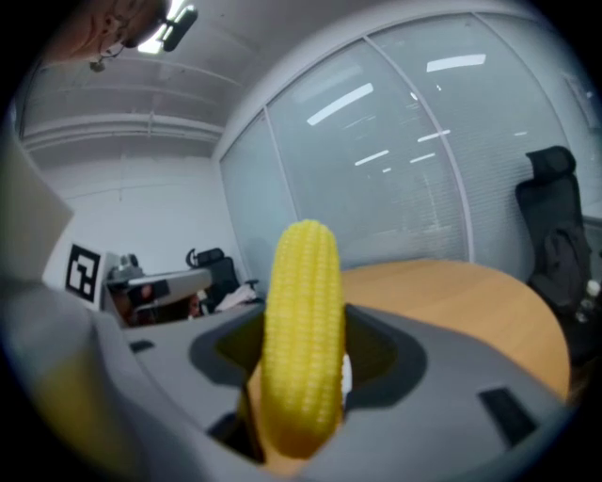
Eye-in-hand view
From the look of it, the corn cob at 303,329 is 8 cm from the camera.
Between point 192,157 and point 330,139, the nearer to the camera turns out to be point 330,139.
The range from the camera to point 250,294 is 149 cm.
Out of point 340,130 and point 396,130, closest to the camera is point 396,130.
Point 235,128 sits 140 cm from the camera.
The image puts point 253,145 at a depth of 128 cm.
